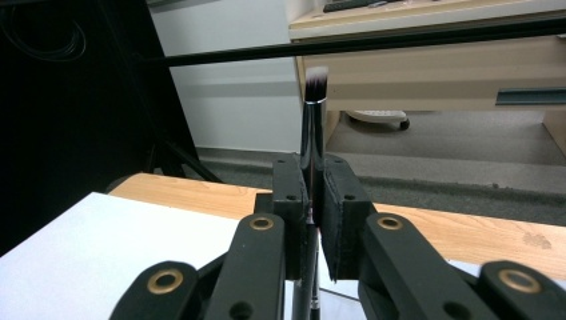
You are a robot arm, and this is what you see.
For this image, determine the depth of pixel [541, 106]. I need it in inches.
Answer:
41.8
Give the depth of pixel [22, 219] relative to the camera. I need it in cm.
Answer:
114.5
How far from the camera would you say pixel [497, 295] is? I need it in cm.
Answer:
5.2
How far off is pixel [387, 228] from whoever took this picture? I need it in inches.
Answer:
2.7
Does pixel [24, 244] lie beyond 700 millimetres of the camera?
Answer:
No.
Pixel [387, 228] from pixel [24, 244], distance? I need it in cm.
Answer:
59.4
